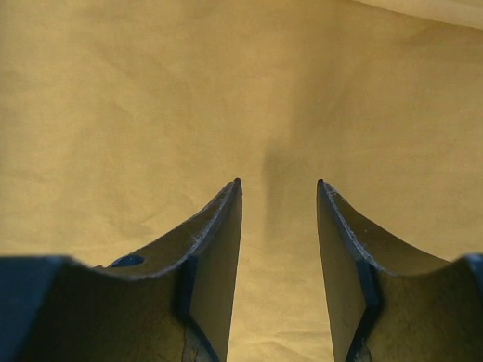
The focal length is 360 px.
(1) How much more must the gripper move forward for its fingers to be level with the cloth located at (160, 70), in cm?
Solution: 6
(2) What lateral correction lines the TCP up with the cloth located at (160, 70), in cm?
Solution: left 6
